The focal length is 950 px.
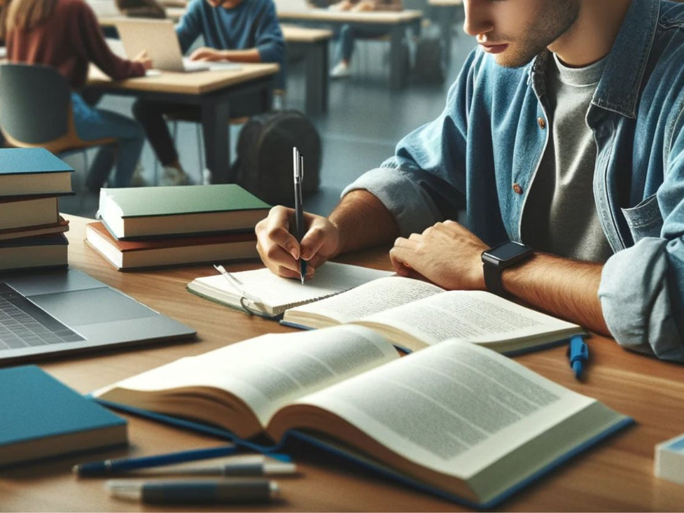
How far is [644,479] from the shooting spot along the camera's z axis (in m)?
0.79

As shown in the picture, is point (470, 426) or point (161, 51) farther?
point (161, 51)

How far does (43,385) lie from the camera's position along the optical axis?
902 mm

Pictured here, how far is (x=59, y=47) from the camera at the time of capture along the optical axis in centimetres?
429

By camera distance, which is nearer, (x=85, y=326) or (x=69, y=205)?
(x=85, y=326)

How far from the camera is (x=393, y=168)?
5.62 feet

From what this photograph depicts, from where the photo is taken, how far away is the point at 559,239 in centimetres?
157

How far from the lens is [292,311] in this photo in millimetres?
1178

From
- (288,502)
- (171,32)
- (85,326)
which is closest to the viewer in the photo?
(288,502)

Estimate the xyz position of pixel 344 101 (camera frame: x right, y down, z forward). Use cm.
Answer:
(3, -141, 863)

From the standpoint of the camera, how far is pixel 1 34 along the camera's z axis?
4.59m

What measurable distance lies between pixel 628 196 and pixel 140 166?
443cm

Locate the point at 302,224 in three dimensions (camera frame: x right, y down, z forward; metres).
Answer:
(-0.06, -0.05, 1.43)

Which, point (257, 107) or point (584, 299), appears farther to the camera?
point (257, 107)

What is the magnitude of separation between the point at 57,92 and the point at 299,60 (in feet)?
13.3

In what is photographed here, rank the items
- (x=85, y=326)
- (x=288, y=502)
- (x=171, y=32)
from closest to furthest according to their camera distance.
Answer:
(x=288, y=502) < (x=85, y=326) < (x=171, y=32)

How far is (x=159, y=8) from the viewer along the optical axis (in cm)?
723

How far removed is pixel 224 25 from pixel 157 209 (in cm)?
425

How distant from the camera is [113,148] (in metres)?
4.96

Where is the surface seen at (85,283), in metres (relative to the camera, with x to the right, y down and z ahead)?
(-0.36, 0.04, 1.34)

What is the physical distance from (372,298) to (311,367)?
338mm

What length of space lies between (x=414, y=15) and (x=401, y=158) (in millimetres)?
7482

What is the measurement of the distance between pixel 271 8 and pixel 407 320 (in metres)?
4.61
